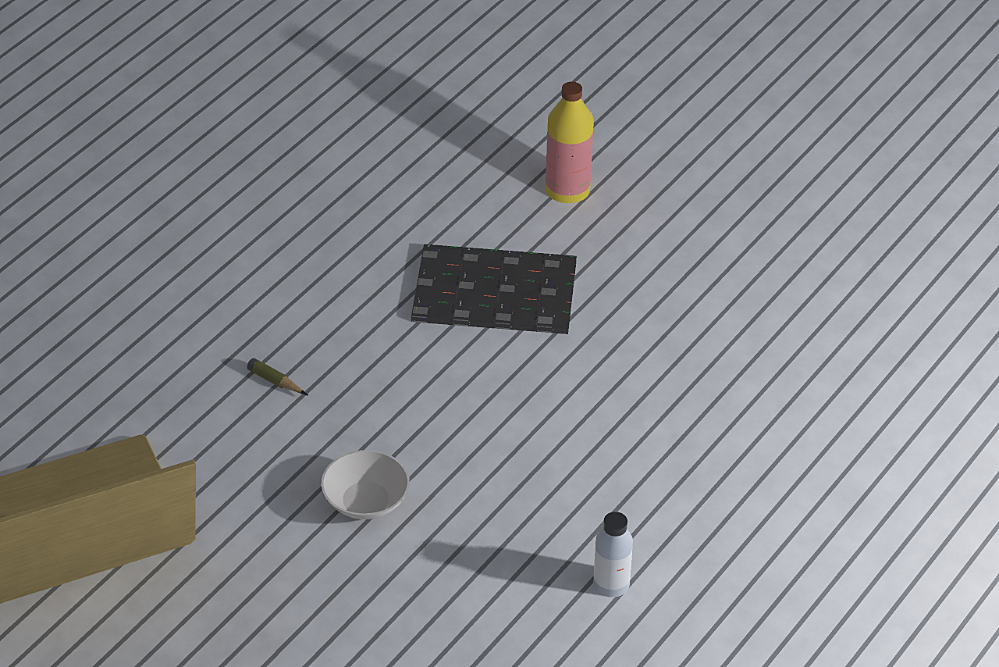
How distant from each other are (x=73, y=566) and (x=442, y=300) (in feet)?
2.304

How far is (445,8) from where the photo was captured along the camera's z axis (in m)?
4.307

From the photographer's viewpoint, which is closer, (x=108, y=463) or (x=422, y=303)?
(x=108, y=463)

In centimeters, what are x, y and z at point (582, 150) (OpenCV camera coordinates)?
(12.2, -26.9, 390.6)

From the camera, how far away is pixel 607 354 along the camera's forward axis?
147.37 inches

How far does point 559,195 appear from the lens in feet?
13.008

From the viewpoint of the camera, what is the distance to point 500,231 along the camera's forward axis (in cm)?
392.4

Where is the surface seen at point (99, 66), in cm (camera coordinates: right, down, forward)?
(-62.9, -41.9, 418.7)

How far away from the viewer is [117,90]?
4.146 metres

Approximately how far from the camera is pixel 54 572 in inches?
133.58

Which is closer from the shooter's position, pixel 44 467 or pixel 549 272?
pixel 44 467

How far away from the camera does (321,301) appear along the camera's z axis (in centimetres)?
381.1

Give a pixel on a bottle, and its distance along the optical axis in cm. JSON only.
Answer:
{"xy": [569, 147], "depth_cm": 389.5}

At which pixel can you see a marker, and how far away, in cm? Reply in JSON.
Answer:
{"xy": [273, 376], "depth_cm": 367.8}

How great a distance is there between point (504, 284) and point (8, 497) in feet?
2.560

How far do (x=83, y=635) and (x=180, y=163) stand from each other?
917 millimetres

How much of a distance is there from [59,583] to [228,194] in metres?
0.781

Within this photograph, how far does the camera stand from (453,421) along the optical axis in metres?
3.645

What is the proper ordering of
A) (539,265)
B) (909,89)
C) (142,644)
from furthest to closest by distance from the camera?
(909,89) > (539,265) > (142,644)
